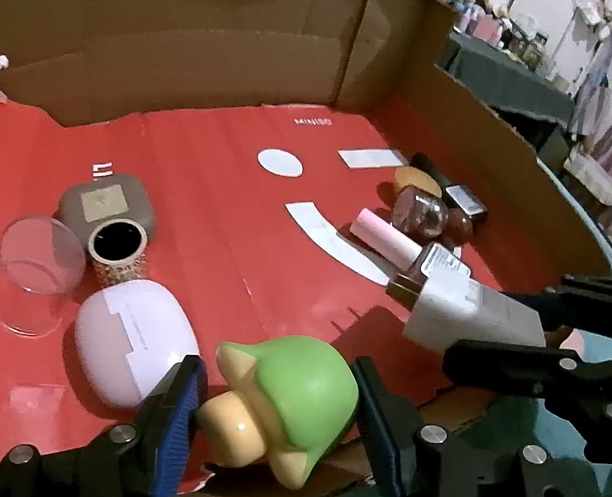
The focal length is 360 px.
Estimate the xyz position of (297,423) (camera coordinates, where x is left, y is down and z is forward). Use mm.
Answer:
(2, 42, 78)

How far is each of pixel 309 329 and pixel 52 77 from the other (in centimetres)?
23.7

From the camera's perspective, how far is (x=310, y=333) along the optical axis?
162mm

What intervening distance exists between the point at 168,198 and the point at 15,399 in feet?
0.443

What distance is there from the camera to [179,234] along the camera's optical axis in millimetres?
178

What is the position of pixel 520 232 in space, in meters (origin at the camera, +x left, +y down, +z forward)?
(-0.165, -0.015, 0.239)

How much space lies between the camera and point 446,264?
0.612 ft

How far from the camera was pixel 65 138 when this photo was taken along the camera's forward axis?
20.4 cm

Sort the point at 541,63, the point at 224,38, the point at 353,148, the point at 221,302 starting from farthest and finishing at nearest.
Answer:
1. the point at 541,63
2. the point at 353,148
3. the point at 224,38
4. the point at 221,302

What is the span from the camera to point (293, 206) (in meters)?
0.215

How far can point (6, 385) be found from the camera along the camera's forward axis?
94 mm

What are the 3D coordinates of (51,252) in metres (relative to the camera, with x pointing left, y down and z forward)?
(0.100, 0.000, 0.115)

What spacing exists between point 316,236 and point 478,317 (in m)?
0.105

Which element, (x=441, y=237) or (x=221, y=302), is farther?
(x=441, y=237)

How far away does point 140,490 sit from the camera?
56mm

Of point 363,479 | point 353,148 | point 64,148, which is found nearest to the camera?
point 363,479

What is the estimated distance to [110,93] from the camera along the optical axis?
0.214 metres

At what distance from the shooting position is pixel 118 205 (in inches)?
6.17

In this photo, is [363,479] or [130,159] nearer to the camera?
[363,479]

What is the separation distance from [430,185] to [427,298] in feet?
0.471

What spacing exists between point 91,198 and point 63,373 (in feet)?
0.287

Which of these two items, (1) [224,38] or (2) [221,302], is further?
(1) [224,38]

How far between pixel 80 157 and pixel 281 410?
212 millimetres
